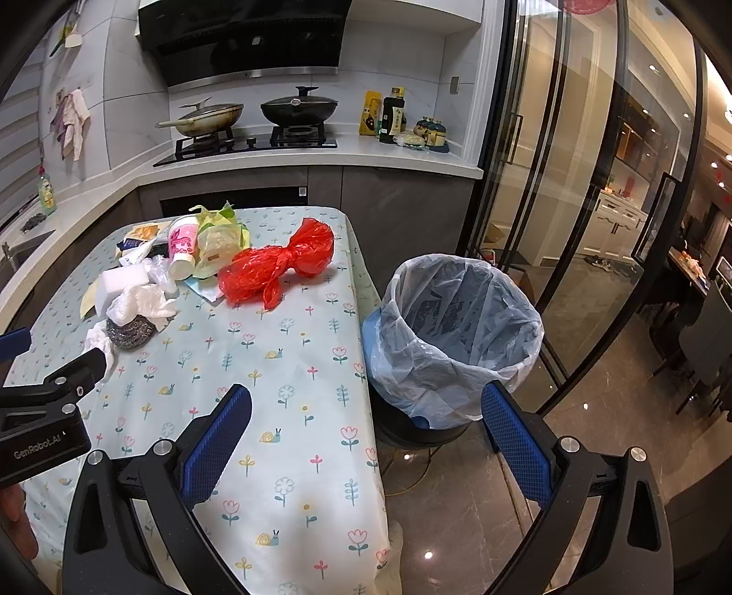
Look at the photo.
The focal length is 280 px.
how far past the point at <279, 280> is the bin near <458, 321>, depth-wise 0.166 m.
how far past the point at <157, 337> is the point at <438, 425>, depth-wise 0.074 m.
how far past the point at <354, 414> is the point at <478, 83>, depth-wise 0.521 m.
how far past the point at <445, 258> is the point at <192, 171>, depth-wise 0.295 m.
Judging from the image, how far is the bin near <458, 321> from the point at <157, 337>? 0.546 m.
How far is the point at <192, 171> located from the point at <438, 425>? 1.048 m.
